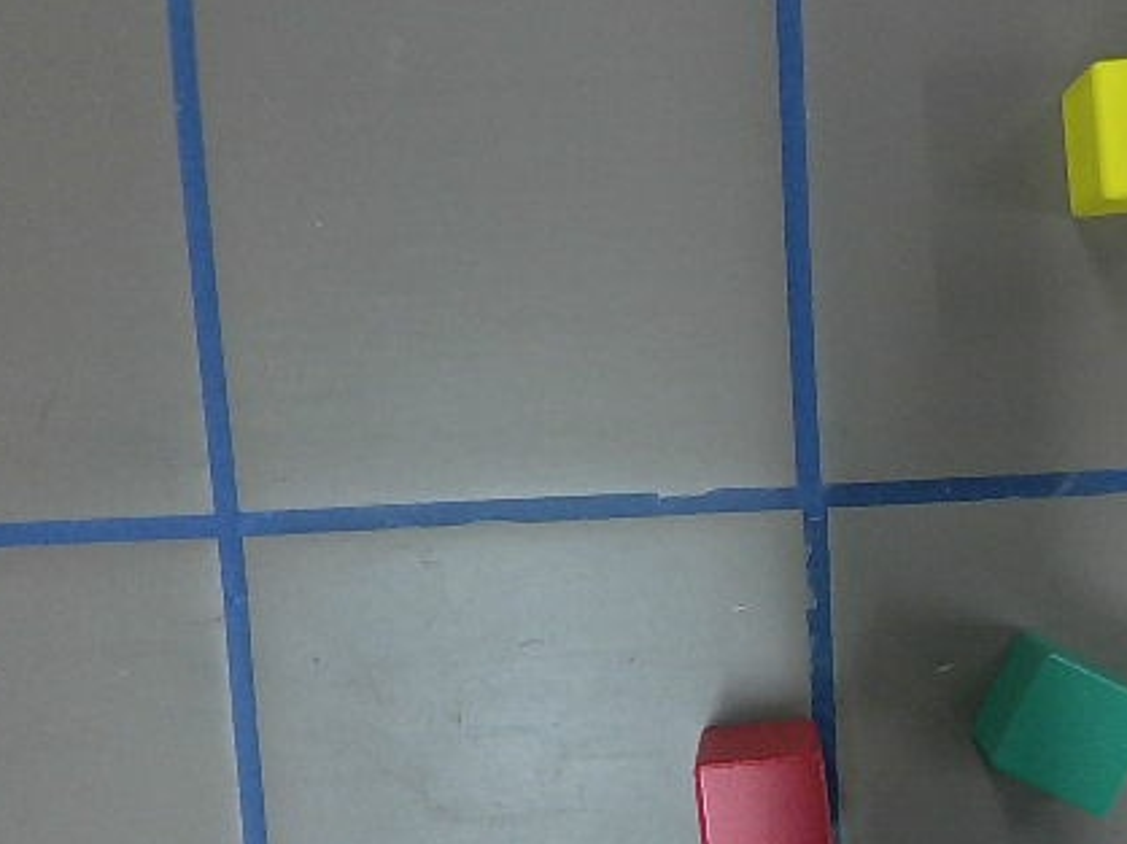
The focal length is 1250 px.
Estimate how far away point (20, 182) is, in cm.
49.6
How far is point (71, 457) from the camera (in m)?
0.507
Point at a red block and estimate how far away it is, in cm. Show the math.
Position in the image: (758, 769)
Edges: (698, 808), (827, 795)
Apparent size = √((827 − 698)² + (808 − 795)²) = 130 px
Physical size ≈ 4.9 cm
Depth = focal length × physical size / apparent size = 1250 × 4.9 / 130 = 47.1 cm
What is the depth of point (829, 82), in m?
0.493
